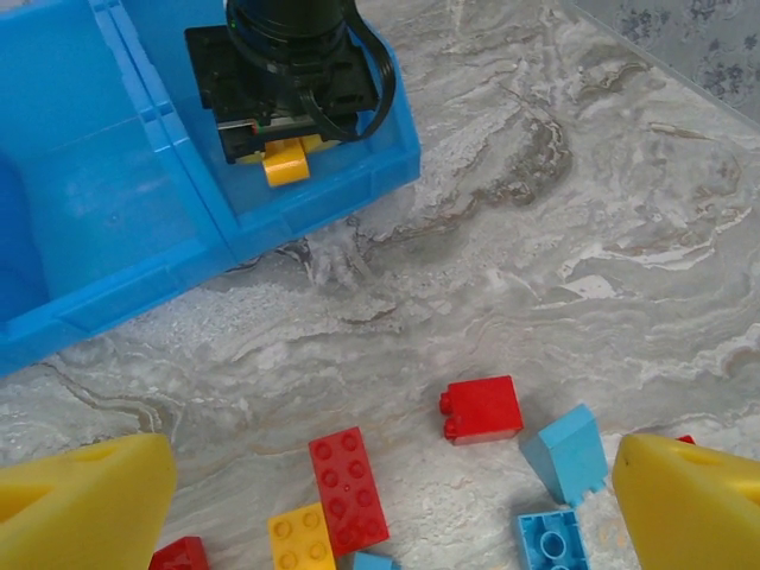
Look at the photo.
Relative to the blue brick at 550,540, the blue tray at 125,208 in camera depth is farther.
The way the blue brick at 550,540 must go, vertically in the frame, to land at the blue tray at 125,208 is up.
Compared with the blue tray at 125,208, the blue brick at 550,540 sits to the right in the photo.
